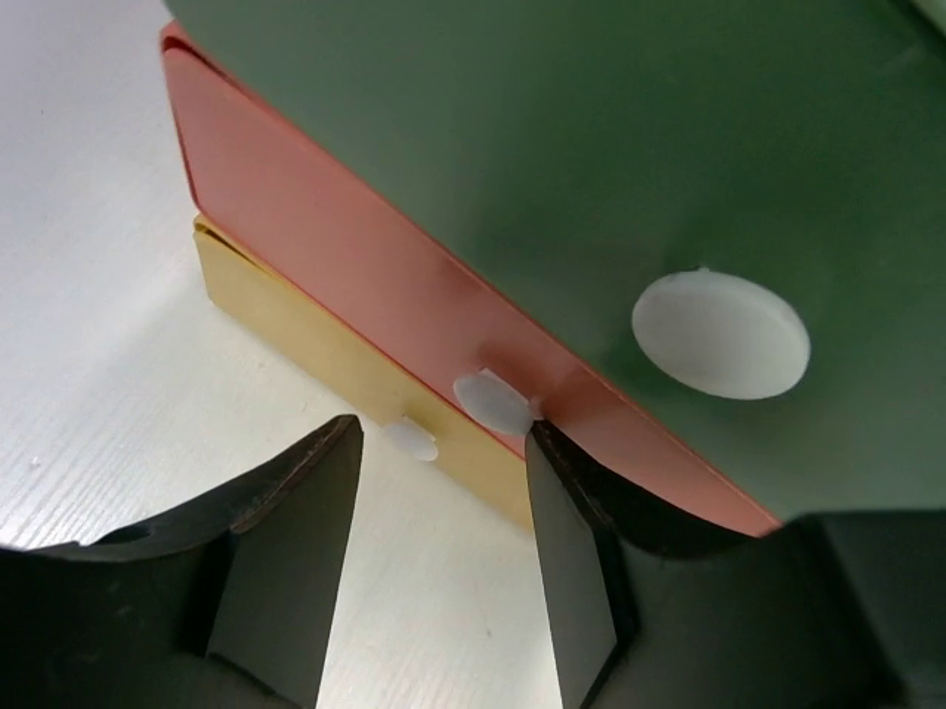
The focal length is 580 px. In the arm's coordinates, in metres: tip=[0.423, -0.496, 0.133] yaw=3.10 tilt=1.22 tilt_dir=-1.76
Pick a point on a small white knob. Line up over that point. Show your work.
Small white knob: at (405, 432)
Where the gripper would land: (364, 471)
Gap right in the picture: about 0.008 m
Gap up in the picture: about 0.011 m
Picture right, in the arm's axes = (cos(yaw), sin(yaw)) = (cos(3.10), sin(3.10)) = (-0.999, 0.042)
Picture up, in the arm's axes = (-sin(yaw), cos(yaw)) = (-0.042, -0.999)
Move = gap right * picture right + gap up * picture up = 0.008 * (-0.999, 0.042) + 0.011 * (-0.042, -0.999) = (-0.008, -0.011) m
New position = tip + move = (0.423, -0.496) + (-0.008, -0.011) = (0.415, -0.507) m
Distance to move = sqrt((-0.008)^2 + (-0.011)^2) = 0.014 m
Lined up before moving (within 0.02 m)? 0.014 < 0.02, so yes
